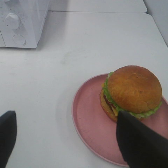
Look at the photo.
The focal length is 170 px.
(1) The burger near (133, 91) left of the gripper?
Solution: no
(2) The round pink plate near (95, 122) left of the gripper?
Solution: no
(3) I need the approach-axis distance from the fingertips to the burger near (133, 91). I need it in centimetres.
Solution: 17.3 cm in the pointing direction.
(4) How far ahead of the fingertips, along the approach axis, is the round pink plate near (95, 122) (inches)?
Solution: Still 8.2 in.
